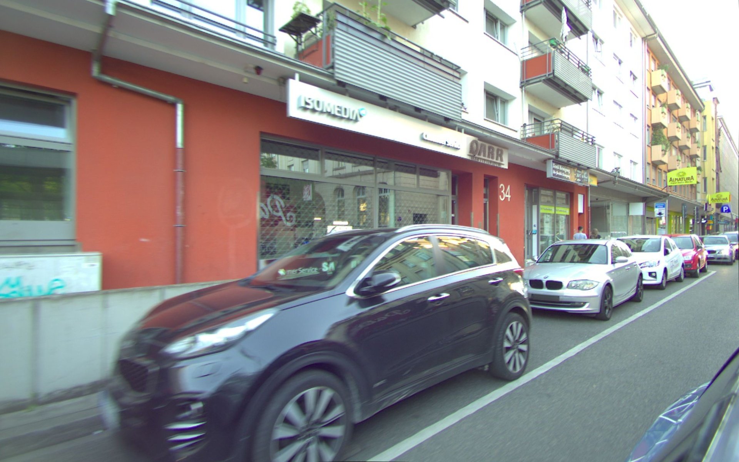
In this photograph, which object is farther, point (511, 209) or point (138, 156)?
point (511, 209)

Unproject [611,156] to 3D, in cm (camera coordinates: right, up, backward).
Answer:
(1449, 398, -2241)

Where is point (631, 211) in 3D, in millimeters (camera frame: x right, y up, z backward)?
(17491, 962, -25008)

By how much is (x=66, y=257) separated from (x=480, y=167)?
36.1 feet

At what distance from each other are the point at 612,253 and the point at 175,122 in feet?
27.8

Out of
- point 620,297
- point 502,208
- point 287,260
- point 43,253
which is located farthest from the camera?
point 502,208

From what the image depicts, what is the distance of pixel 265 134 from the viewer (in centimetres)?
751

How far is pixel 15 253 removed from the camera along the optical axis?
4.75 meters

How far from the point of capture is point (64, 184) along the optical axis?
5406mm

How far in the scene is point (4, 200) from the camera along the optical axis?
5.02 metres

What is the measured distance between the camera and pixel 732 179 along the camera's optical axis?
68.7 m

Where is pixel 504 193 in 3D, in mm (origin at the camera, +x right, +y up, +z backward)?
(4993, 1140, -13613)

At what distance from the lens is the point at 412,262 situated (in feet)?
12.8

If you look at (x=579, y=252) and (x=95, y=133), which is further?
(x=579, y=252)

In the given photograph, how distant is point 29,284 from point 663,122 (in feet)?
123

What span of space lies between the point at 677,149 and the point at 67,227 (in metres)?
45.6

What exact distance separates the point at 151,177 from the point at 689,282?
1449 cm

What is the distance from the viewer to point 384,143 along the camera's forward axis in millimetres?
9508

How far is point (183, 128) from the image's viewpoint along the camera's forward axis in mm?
6356

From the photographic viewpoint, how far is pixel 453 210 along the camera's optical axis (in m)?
12.8

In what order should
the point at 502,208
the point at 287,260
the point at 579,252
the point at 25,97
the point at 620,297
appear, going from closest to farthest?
1. the point at 287,260
2. the point at 25,97
3. the point at 620,297
4. the point at 579,252
5. the point at 502,208

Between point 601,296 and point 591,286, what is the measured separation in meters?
0.21

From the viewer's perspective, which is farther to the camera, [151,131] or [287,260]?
[151,131]
